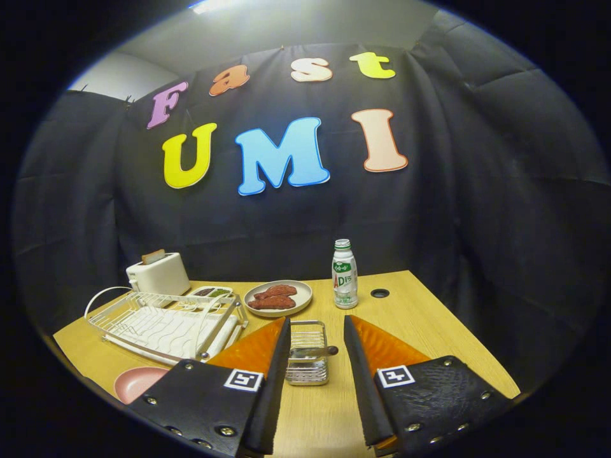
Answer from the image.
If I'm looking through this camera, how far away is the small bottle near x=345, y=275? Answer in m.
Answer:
0.470 m.
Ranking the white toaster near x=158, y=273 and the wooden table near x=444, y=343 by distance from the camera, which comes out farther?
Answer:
The white toaster.
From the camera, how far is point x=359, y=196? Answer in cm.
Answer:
69.6 cm.
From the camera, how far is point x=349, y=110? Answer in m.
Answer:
0.666 m.
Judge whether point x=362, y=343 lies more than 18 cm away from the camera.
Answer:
Nope.
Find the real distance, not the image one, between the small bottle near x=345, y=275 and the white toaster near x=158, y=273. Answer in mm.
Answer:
587 mm.
